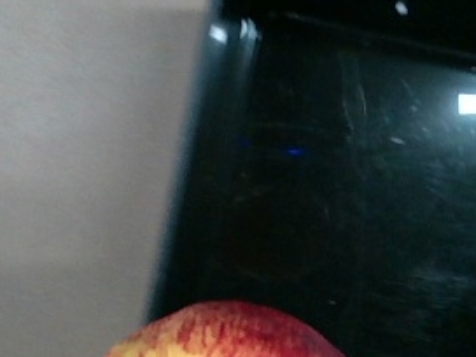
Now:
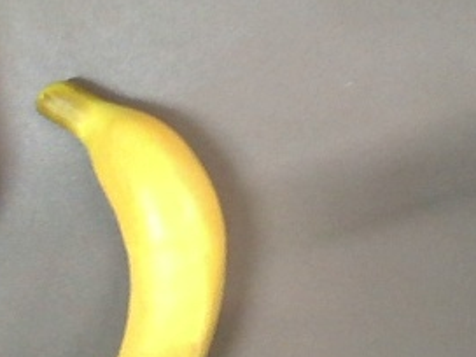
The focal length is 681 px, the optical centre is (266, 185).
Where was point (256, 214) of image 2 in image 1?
out of view
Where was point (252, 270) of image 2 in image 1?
out of view
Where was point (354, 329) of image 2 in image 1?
out of view
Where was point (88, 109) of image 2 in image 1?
out of view
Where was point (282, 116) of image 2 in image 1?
out of view
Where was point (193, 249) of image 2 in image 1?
out of view
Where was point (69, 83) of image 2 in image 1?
out of view
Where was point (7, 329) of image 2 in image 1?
out of view
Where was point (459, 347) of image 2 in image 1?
out of view
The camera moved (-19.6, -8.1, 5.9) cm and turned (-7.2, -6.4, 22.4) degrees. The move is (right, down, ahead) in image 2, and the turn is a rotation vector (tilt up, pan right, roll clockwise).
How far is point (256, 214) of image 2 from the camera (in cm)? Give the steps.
In image 1: out of view, so can't triangulate
Depth by eye ≈ 28.6 cm
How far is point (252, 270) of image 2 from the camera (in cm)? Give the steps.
In image 1: out of view, so can't triangulate
Depth by eye ≈ 29.2 cm
